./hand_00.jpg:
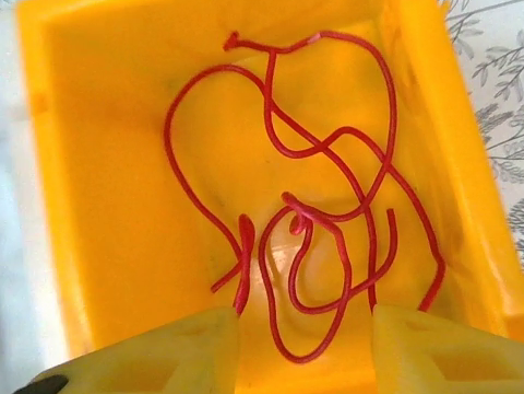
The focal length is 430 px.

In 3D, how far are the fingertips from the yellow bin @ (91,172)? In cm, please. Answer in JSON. {"answer_cm": 8.3}
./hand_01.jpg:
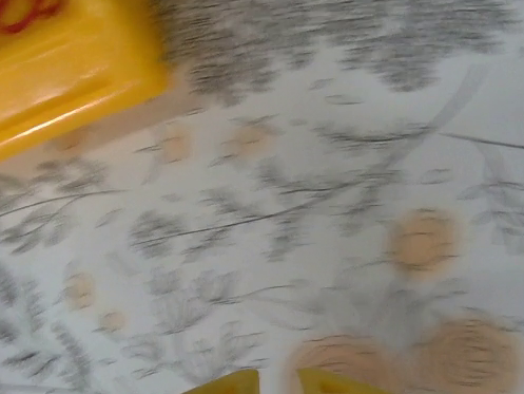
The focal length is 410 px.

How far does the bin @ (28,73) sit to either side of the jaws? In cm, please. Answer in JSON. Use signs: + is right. {"right_cm": -7.2}
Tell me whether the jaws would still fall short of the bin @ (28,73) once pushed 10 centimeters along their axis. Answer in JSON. {"answer": false}
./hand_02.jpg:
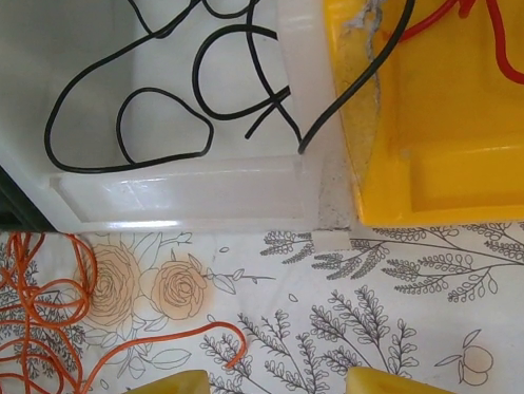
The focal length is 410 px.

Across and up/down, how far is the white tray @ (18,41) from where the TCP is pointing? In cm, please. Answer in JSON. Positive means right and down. {"right_cm": -8.8, "down_cm": -7.1}
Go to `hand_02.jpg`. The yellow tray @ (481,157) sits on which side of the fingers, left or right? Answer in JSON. {"answer": "right"}
